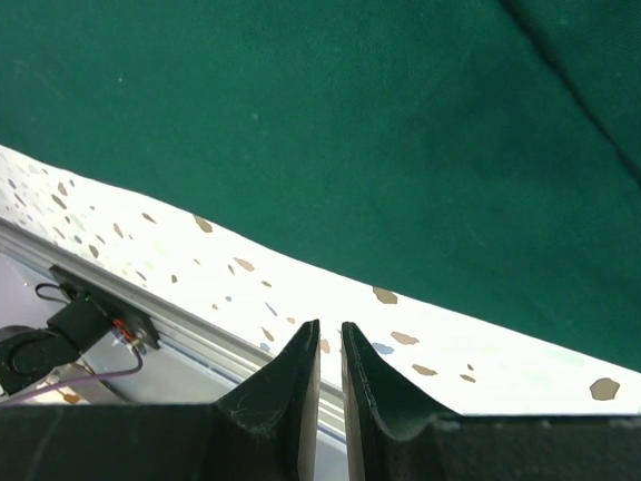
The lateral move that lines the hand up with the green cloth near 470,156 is 0.058m to the right.
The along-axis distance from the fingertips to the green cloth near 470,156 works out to 0.071m.
